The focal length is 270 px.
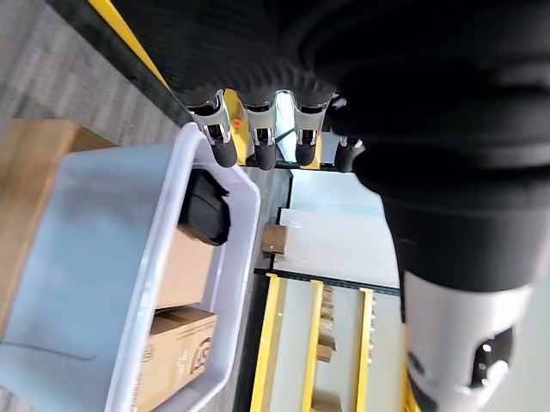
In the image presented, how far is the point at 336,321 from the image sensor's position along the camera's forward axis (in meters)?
1.704

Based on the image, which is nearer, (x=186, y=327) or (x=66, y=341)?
(x=66, y=341)

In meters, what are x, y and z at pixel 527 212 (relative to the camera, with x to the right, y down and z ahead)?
(0.043, -0.002, 0.047)

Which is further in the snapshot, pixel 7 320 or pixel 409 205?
pixel 7 320

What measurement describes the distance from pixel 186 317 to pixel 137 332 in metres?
0.213

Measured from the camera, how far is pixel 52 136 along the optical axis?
470 millimetres

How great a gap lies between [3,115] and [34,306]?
356 mm

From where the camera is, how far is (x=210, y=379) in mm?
572

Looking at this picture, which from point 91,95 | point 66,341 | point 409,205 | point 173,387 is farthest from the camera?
point 91,95

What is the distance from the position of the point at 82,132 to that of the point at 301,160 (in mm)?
497

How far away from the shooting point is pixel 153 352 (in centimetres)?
42.2

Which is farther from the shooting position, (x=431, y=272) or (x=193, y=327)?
(x=193, y=327)

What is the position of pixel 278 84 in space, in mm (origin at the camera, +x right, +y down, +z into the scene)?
(-1, -45, 87)

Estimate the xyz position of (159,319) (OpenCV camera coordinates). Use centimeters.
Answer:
(-22.1, 17.9, 49.2)

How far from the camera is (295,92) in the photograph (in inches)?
4.02

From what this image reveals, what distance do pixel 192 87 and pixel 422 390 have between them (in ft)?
0.375

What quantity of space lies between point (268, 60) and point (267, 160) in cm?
10.8

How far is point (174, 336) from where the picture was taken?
469 mm

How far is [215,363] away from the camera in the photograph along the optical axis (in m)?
0.607

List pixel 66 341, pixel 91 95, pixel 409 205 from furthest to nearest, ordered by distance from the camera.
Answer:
pixel 91 95 > pixel 66 341 > pixel 409 205

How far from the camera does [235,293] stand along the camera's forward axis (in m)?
0.636

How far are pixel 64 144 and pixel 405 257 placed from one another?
1.919 feet

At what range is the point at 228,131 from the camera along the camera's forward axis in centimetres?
15.3
